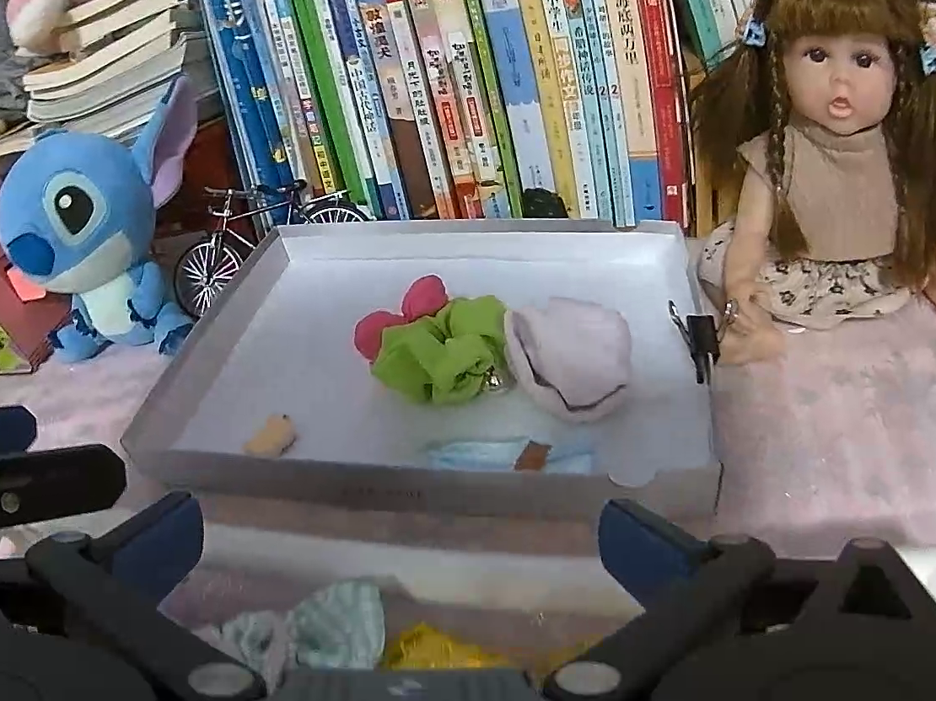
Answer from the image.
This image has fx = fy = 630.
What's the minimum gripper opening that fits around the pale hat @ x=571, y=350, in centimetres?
6.0
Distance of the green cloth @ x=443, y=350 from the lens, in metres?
0.308
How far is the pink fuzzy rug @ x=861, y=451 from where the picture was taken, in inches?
9.4
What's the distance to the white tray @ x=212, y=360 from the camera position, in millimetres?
395
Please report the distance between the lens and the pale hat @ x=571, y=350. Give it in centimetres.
29.4
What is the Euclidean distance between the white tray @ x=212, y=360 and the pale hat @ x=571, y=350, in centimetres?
22.8
